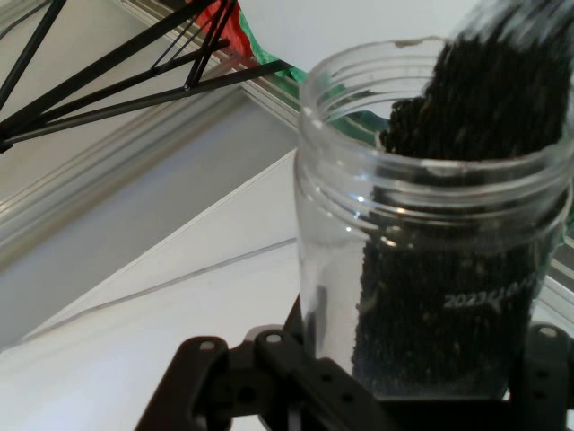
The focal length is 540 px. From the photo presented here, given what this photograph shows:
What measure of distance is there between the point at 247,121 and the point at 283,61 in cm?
29.4

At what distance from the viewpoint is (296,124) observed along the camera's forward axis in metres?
0.959

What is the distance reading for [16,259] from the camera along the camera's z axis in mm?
1052

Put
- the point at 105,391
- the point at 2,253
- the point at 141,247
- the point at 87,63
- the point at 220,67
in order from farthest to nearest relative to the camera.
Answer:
1. the point at 87,63
2. the point at 220,67
3. the point at 2,253
4. the point at 141,247
5. the point at 105,391

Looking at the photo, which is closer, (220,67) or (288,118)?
(288,118)

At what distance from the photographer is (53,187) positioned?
1093 mm

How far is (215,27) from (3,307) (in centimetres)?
60.5

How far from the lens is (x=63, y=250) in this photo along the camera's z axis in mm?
1023

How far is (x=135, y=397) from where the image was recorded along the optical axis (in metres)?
0.710

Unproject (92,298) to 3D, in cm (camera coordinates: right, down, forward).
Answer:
(-31.4, 13.4, 88.1)

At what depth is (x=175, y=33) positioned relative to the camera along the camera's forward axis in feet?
4.754

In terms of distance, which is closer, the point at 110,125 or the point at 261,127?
the point at 261,127

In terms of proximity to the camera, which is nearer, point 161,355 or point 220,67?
point 161,355

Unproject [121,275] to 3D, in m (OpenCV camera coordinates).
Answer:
(-0.274, 0.099, 0.900)

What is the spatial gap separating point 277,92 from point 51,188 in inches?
19.40

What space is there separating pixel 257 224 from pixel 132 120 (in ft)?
1.496

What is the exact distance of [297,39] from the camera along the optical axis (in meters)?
0.678

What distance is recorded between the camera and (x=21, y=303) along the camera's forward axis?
0.950m

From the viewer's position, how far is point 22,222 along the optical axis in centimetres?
107.3

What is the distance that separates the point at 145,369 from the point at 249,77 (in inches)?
17.65

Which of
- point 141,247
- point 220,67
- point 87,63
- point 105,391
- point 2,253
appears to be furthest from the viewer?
point 87,63

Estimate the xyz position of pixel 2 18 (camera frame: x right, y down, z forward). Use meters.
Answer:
(-0.956, -0.661, 1.832)

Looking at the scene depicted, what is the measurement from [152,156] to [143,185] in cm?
8.2
